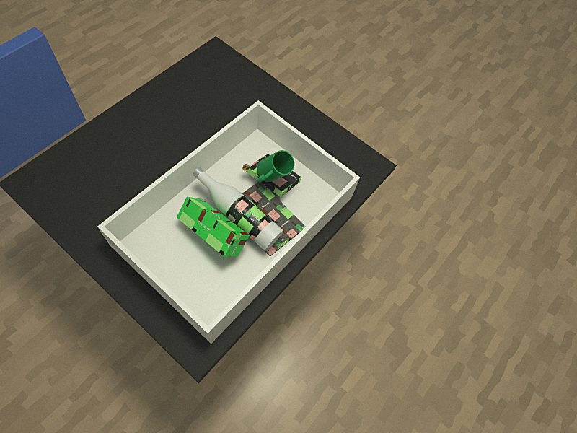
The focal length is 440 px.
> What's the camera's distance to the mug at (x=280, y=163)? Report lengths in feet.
4.2 feet
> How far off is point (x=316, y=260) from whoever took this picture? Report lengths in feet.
6.6 feet
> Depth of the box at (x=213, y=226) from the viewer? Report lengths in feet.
3.8 feet
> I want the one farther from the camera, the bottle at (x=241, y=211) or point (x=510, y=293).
point (x=510, y=293)
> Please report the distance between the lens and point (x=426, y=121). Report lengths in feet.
8.1 feet
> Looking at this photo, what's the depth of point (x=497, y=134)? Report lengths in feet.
8.1 feet
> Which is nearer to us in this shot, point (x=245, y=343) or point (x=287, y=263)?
point (x=287, y=263)
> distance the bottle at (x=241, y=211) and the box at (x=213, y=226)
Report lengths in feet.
0.3 feet
